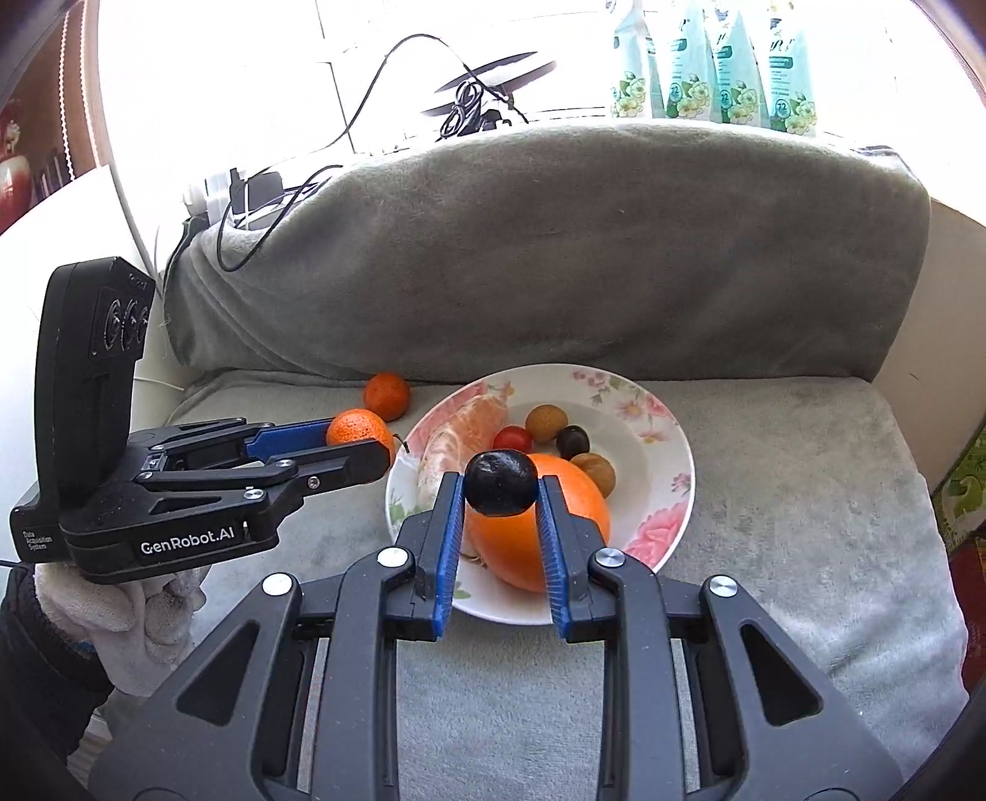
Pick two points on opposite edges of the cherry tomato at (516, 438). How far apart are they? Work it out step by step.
Real size ≈ 2.4 cm
Endpoints: (496, 435), (533, 441)
Size in the image = √((533 − 496)² + (441 − 435)²) = 37 px
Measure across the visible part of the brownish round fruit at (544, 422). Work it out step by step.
Real size ≈ 2.5 cm
Endpoints: (531, 435), (559, 408)
Size in the image = √((559 − 531)² + (435 − 408)²) = 39 px
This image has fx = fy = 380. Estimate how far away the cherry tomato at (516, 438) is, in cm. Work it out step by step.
Distance = focal length × real size ÷ size in the image = 380 × 2.4 ÷ 37 = 24.6 cm
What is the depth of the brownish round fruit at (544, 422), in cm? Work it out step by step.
Distance = focal length × real size ÷ size in the image = 380 × 2.5 ÷ 39 = 24.4 cm
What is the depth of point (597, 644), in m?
0.151
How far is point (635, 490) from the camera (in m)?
0.201
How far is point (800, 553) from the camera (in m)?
0.149
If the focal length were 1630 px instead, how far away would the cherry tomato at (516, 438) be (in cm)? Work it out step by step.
Distance = focal length × real size ÷ size in the image = 1630 × 2.4 ÷ 37 = 105.7 cm
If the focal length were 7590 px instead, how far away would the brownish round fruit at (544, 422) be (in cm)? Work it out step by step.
Distance = focal length × real size ÷ size in the image = 7590 × 2.5 ÷ 39 = 486.5 cm
